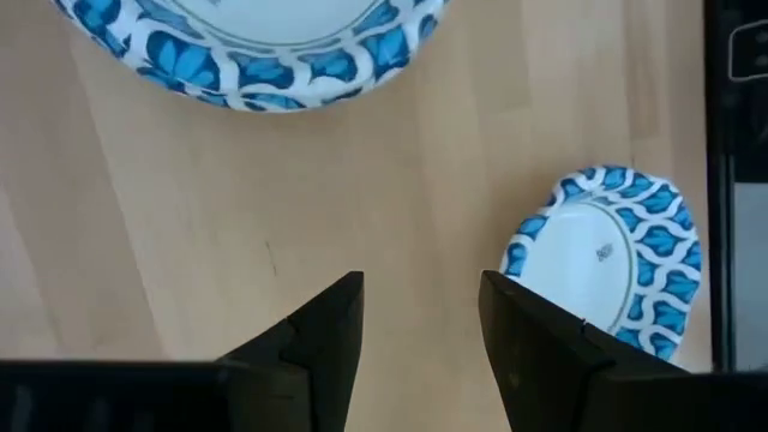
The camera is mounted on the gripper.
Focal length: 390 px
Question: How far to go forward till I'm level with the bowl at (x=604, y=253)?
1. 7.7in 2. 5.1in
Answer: 1

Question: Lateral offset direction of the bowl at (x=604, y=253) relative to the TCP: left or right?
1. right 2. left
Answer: 1

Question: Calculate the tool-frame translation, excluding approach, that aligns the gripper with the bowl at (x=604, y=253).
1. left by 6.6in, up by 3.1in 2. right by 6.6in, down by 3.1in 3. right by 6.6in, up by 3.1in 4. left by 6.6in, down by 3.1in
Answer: 2

